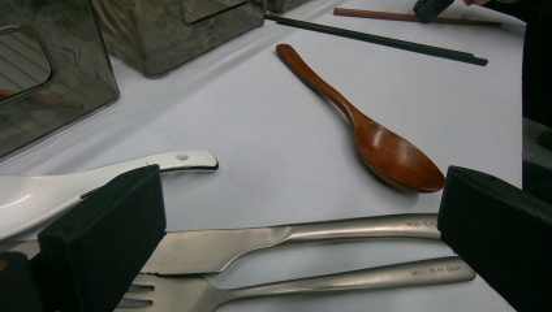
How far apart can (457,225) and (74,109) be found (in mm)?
202

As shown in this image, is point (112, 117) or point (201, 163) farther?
point (112, 117)

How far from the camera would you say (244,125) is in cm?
19.6

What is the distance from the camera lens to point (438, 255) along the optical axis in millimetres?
149

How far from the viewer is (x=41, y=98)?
0.151m

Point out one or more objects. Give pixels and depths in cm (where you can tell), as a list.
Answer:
- wooden spoon (365, 126): 19.3 cm
- white ceramic spoon (98, 178)
- steel fork (326, 282): 13.0 cm
- steel knife (293, 237): 14.1 cm

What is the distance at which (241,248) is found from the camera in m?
0.134

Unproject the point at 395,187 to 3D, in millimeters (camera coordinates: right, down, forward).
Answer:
(75, 20, 178)

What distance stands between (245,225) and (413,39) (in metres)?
0.308

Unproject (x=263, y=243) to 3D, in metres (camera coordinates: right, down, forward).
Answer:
(-0.006, 0.043, 0.137)

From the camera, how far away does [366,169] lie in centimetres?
18.5

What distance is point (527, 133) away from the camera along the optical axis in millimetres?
1036

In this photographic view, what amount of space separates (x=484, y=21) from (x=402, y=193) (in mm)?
380

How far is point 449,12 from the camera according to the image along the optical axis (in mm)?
407

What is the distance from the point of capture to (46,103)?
0.155 meters

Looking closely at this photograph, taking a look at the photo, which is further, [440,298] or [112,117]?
[112,117]

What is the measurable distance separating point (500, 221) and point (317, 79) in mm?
183

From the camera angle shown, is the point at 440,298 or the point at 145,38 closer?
the point at 440,298
